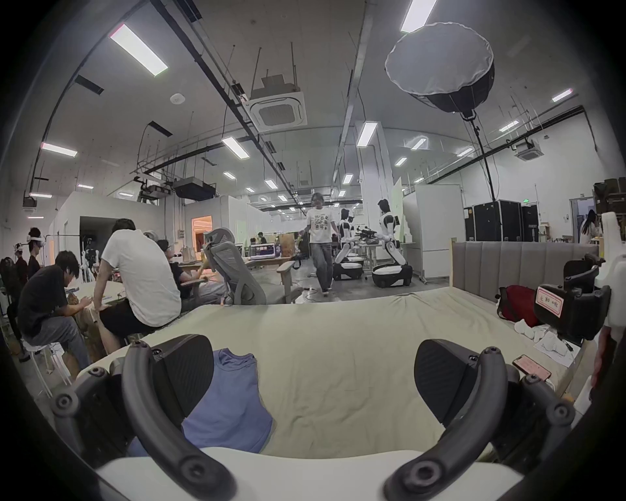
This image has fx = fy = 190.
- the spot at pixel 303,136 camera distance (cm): 616.7
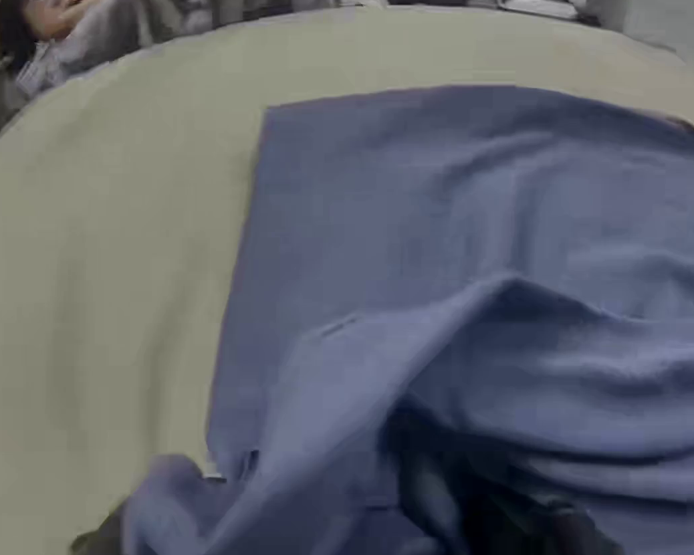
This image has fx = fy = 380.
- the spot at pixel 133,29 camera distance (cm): 70.4
